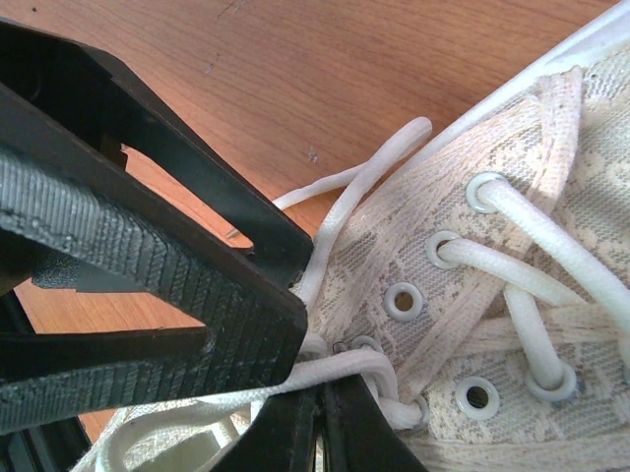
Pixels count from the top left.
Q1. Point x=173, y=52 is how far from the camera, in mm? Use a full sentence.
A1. Along the camera's viewing axis, point x=173, y=52 is 229 millimetres out.

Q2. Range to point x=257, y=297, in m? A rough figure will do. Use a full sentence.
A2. The depth of point x=257, y=297 is 0.06 metres.

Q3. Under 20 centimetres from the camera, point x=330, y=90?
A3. Yes

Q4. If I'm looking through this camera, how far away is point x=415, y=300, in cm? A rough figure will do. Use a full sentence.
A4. Along the camera's viewing axis, point x=415, y=300 is 9 centimetres out.

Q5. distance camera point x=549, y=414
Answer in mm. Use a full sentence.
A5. Point x=549, y=414 has a depth from the camera of 75 millimetres.

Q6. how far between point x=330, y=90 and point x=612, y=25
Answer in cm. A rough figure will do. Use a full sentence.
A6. Measured in 3D, the distance from point x=330, y=90 to point x=612, y=25 is 11 centimetres.

